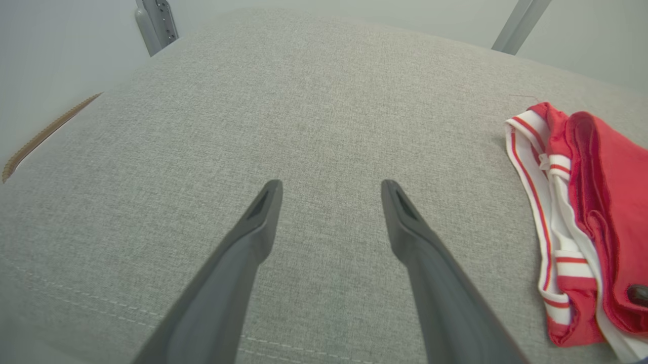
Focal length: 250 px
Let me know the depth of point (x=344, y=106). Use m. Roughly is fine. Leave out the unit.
0.23

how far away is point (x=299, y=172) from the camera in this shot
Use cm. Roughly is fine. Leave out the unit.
18

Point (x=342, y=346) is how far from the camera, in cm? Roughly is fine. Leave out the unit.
14

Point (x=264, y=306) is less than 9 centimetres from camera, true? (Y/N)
N.

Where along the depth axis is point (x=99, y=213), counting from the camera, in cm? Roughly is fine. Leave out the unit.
16

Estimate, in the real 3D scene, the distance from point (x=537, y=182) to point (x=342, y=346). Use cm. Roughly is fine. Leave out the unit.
20

